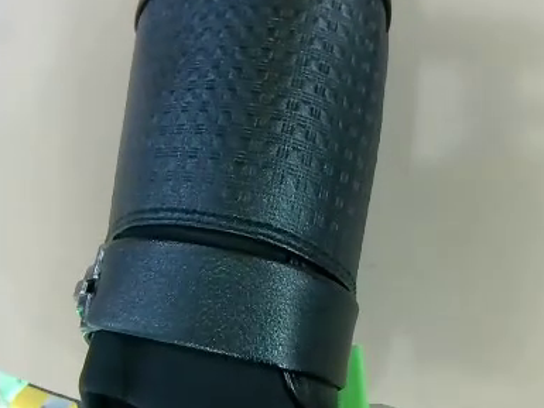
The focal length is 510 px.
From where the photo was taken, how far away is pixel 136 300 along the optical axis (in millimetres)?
104

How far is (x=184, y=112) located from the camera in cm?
11.5

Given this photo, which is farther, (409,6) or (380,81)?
(409,6)

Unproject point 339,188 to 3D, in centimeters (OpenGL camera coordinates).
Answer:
(1.5, 0.4, -11.5)

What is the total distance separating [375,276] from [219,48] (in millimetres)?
159

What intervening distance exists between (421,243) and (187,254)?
156 millimetres

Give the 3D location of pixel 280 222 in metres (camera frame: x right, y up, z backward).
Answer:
(0.002, -0.004, -0.107)

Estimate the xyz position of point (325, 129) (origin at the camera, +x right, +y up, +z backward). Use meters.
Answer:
(0.012, 0.017, -0.114)

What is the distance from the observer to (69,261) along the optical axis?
0.951 feet

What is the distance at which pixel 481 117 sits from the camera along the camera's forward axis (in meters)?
0.211

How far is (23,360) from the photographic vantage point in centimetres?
32.7

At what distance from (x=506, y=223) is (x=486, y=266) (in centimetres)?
2.3

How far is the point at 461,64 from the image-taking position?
0.681 ft

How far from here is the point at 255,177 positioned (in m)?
0.108

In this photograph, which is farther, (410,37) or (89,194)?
(89,194)

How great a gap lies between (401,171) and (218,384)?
0.155m

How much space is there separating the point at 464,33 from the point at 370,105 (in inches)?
4.34

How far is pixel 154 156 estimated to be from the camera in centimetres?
11.5

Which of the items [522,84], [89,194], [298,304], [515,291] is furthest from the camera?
[89,194]

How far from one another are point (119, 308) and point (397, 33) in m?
0.168

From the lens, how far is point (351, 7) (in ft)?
0.400

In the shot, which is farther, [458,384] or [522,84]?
[458,384]

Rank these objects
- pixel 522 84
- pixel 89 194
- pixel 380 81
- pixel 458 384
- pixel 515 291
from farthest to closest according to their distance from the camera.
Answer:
pixel 89 194
pixel 458 384
pixel 515 291
pixel 522 84
pixel 380 81
